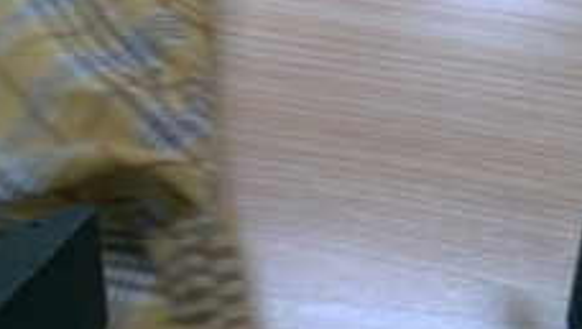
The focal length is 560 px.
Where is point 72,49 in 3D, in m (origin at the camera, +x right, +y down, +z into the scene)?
(-0.051, -0.027, 0.130)

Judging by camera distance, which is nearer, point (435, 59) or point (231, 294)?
point (231, 294)

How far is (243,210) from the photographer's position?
0.407 ft

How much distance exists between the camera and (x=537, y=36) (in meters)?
0.144

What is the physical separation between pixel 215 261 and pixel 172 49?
0.052 meters

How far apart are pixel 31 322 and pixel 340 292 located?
2.46 inches

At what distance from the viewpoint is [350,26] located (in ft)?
0.494

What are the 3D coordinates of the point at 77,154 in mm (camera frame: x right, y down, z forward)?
(-39, -2, 102)

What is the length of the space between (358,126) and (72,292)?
78mm

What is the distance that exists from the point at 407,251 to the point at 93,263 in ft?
0.209

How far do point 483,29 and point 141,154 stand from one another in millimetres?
95

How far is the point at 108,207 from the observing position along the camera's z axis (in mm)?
112

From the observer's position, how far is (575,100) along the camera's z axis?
0.133m

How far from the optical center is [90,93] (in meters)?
0.118

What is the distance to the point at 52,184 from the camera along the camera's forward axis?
10.2 centimetres

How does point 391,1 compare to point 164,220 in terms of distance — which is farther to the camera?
point 391,1

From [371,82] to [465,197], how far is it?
38 millimetres

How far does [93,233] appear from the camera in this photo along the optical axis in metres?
0.084

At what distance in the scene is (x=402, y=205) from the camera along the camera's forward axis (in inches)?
4.81

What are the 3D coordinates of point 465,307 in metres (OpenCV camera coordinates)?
(0.035, 0.029, 0.109)
